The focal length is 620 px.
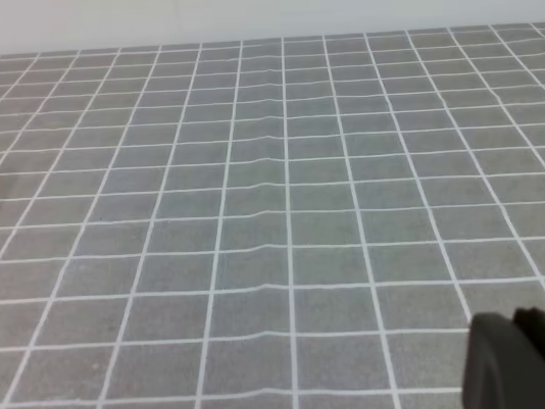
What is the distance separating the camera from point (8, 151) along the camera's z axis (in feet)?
1.745

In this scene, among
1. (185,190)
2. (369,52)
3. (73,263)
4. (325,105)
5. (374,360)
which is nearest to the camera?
(374,360)

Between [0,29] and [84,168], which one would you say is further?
[0,29]

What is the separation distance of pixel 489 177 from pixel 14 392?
0.339 m

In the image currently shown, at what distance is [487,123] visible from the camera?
0.526m

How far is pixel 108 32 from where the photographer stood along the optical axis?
73.6 cm

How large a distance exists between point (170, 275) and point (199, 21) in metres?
0.437

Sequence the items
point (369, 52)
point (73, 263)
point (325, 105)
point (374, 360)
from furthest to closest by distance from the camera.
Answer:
1. point (369, 52)
2. point (325, 105)
3. point (73, 263)
4. point (374, 360)

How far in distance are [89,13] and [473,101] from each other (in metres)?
0.438

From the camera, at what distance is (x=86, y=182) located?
18.94 inches

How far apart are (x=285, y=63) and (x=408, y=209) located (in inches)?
11.95

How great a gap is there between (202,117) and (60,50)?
0.275 metres

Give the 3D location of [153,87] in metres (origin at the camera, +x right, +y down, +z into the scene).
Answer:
(-0.121, -0.119, 0.638)

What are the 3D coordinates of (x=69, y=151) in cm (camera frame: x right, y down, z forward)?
(-17.0, -4.4, 52.6)

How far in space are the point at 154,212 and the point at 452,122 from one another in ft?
0.866

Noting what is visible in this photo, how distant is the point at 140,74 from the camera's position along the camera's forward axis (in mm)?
668

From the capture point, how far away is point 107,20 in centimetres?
72.8

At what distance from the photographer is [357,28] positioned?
74.0 centimetres

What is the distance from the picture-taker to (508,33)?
71.0cm

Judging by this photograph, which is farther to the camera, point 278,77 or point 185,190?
point 278,77

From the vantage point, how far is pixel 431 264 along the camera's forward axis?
0.373 metres

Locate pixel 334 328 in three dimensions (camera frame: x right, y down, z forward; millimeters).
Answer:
(33, 67, 332)

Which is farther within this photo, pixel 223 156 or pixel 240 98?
pixel 240 98
